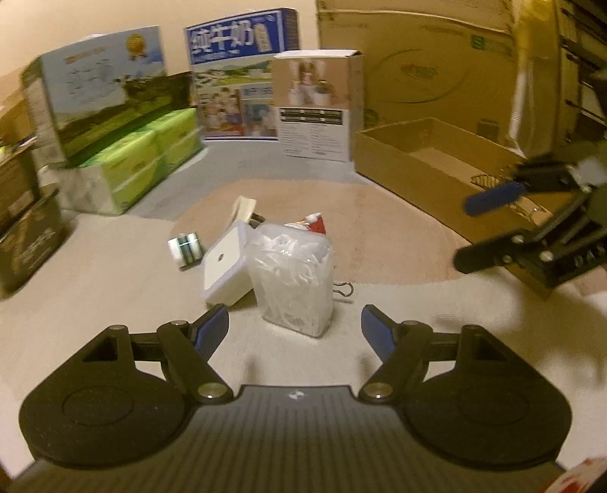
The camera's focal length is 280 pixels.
lens-to-pixel (319, 271) distance: 17.2 cm
deeper of pixel (478, 348) and pixel (221, 279): pixel (221, 279)
camera range to pixel (265, 253): 17.8 cm
pixel (373, 210) z distance from camera: 34.2 cm
pixel (130, 79) depth from viewpoint: 38.3 cm
